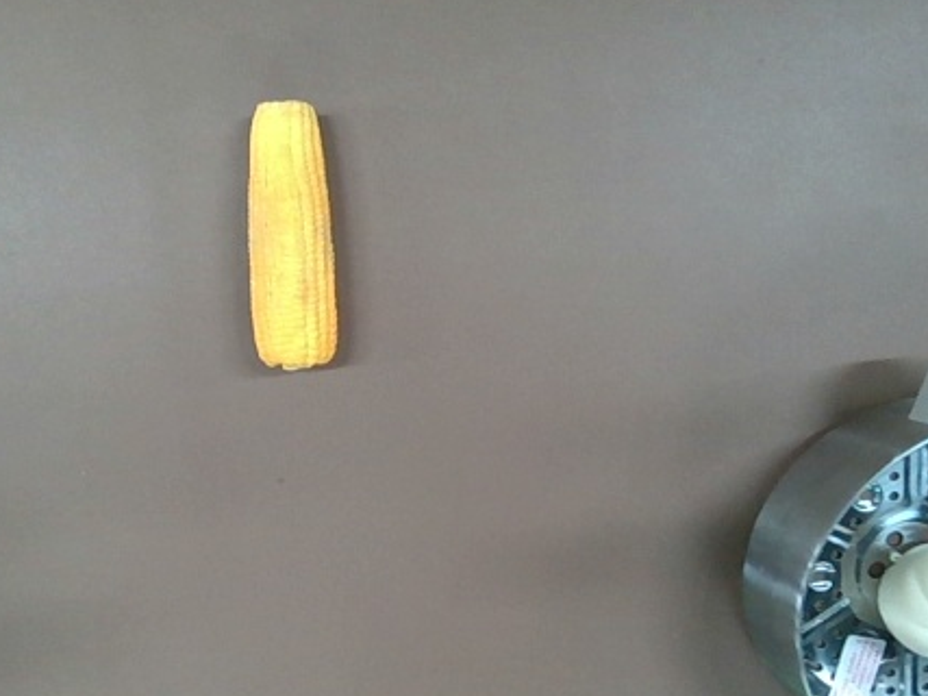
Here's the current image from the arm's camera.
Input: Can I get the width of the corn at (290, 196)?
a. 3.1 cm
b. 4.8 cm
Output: b
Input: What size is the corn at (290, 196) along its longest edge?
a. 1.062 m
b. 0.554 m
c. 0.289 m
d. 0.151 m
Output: d
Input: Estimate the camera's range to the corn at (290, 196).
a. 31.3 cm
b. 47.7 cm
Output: b
